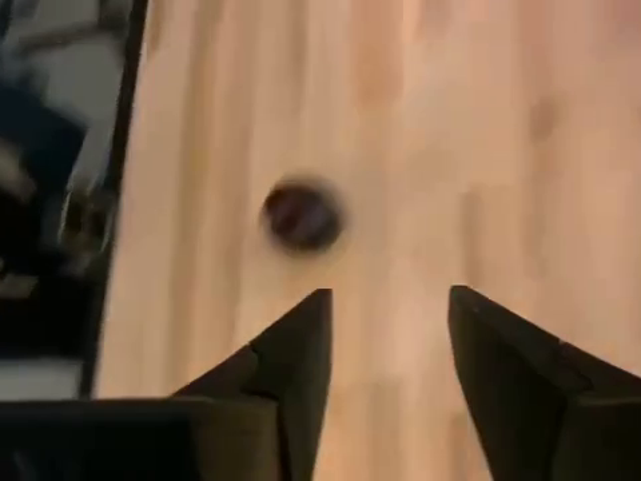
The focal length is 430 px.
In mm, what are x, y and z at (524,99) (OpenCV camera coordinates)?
(151, -104, 308)

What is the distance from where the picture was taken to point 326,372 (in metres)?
0.093

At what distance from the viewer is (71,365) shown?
0.419m

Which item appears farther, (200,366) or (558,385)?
(200,366)

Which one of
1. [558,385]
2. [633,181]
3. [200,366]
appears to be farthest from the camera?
[200,366]

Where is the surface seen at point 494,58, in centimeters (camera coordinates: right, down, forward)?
(13.5, -14.1, 32.3)

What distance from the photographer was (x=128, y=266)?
0.413 meters

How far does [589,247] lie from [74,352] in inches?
17.43

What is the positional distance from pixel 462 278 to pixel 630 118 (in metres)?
0.159

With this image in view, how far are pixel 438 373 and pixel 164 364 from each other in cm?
22.6

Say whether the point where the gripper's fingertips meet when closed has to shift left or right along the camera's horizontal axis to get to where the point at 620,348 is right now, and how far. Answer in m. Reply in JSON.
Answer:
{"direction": "right", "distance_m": 0.166}

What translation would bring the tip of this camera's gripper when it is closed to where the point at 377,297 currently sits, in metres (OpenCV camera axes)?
(0.022, 0.024, 0.211)

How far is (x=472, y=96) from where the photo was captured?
323mm

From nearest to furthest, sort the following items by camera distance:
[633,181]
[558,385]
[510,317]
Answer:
[558,385] → [510,317] → [633,181]

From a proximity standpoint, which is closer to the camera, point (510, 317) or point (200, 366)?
point (510, 317)

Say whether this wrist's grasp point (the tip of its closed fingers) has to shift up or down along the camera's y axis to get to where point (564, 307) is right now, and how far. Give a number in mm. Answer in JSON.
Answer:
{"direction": "down", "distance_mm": 26}

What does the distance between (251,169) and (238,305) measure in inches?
4.62

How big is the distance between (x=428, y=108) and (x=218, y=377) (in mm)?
313

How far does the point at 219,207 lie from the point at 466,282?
0.716 ft

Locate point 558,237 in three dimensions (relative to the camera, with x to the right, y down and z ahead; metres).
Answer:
(0.161, -0.002, 0.280)

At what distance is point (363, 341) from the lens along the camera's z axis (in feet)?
1.036

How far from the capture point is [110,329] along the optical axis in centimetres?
40.5

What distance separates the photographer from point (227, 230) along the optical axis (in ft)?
1.249

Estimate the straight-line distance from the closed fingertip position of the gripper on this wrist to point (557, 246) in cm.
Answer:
22.1

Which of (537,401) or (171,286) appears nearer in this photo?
(537,401)

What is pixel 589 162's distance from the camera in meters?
0.282

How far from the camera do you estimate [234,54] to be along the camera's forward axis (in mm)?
421
